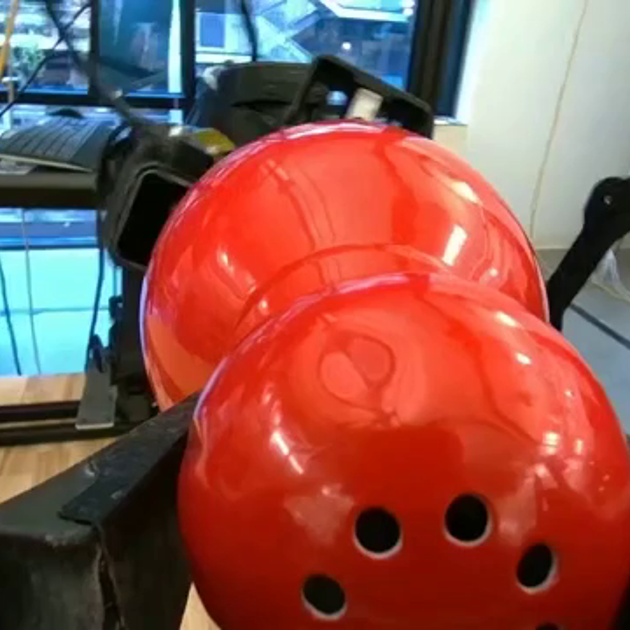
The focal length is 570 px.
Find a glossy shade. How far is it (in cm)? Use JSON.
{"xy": [405, 412], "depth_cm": 6.5}
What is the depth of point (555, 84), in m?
3.027
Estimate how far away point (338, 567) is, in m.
0.064
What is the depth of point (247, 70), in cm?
29.4
